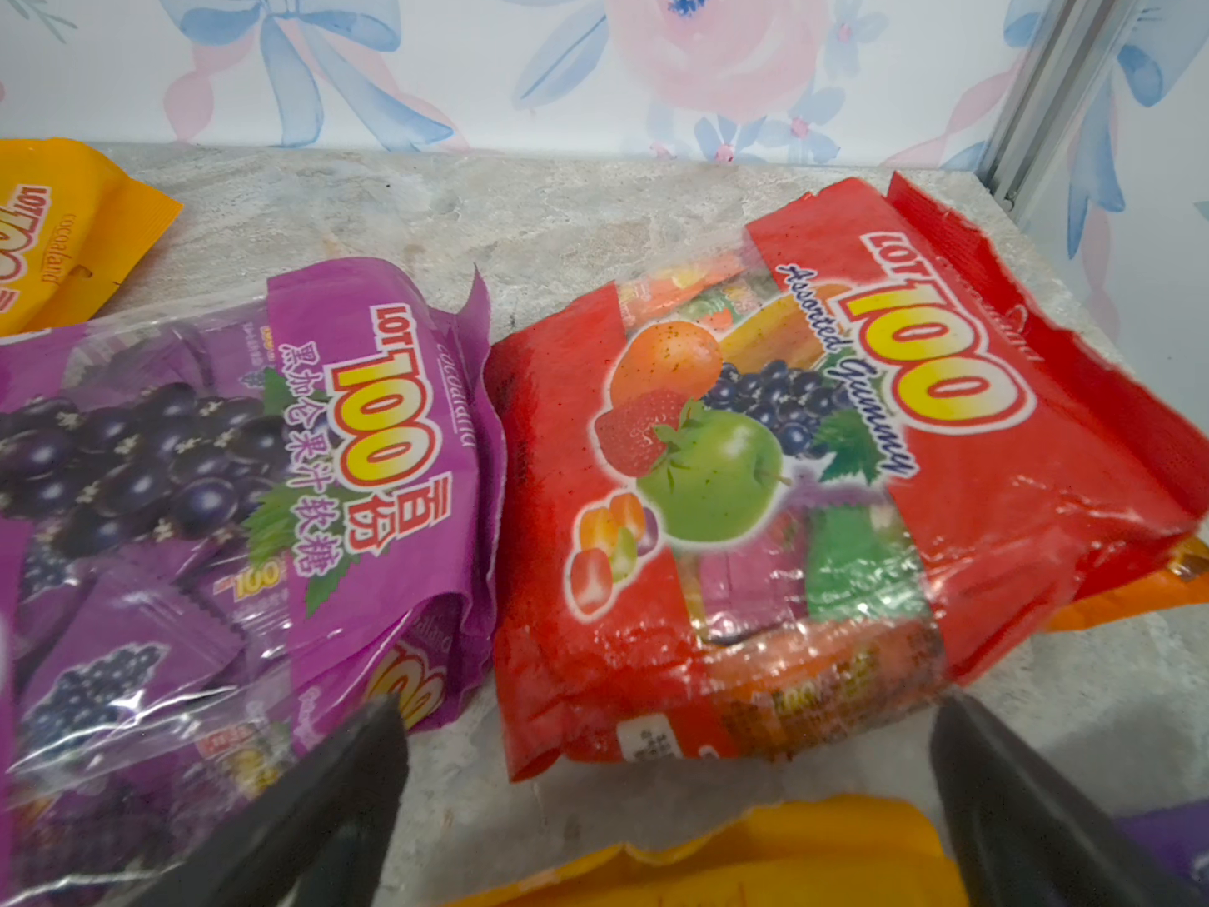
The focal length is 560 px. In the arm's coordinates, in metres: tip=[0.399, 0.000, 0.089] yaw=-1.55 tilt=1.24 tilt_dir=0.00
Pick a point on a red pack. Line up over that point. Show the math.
Red pack: at (824, 463)
Where the gripper would land: (664, 825)
Gap right in the image ~ 0.033 m
Gap up in the image ~ 0.053 m
Image right, in the arm's axes = (cos(yaw), sin(yaw)) = (cos(-1.55), sin(-1.55)) = (0.021, -1.000)
Image up, in the arm's axes = (-sin(yaw), cos(yaw)) = (1.000, 0.021)
Move = gap right * image right + gap up * image up = 0.033 * (0.021, -1.000) + 0.053 * (1.000, 0.021) = (0.054, -0.032) m
Goal = tip + move = (0.399, 0.000) + (0.054, -0.032) = (0.453, -0.032) m
Distance to move = sqrt(0.054**2 + (-0.032)**2) = 0.063 m
Already lined up (within 0.02 m)? 0.063 >= 0.02, so no
